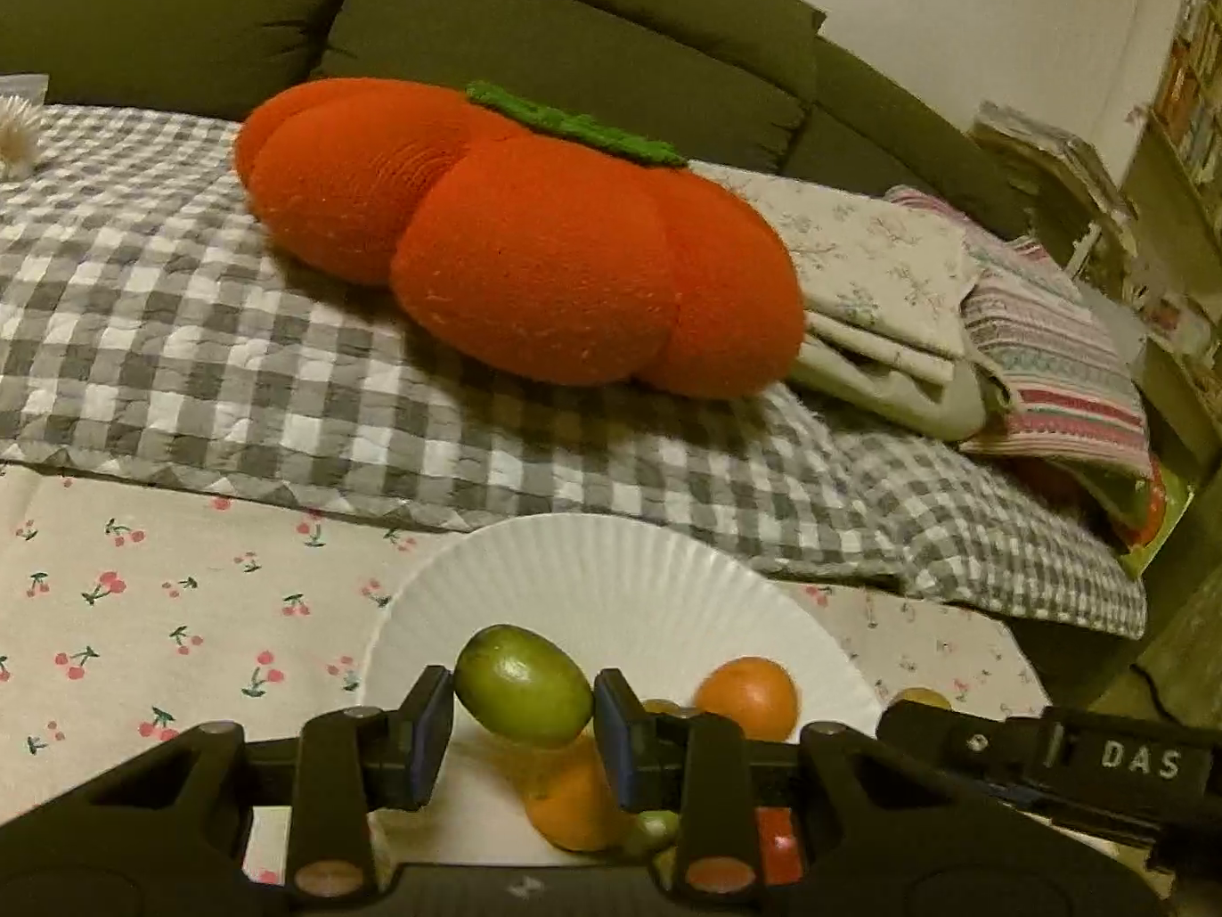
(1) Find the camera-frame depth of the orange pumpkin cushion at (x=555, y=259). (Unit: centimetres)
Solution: Roughly 25.9 cm.
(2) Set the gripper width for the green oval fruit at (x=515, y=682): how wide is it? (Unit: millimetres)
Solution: Roughly 34 mm.
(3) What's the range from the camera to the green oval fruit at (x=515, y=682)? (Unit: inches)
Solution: Roughly 5.8 in.
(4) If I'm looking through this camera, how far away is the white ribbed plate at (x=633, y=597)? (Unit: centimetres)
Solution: Roughly 27.3 cm.
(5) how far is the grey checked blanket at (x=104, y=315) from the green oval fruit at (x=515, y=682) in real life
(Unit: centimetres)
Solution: Roughly 24.7 cm.
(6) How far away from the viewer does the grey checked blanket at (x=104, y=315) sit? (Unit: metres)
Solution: Roughly 0.245 m.
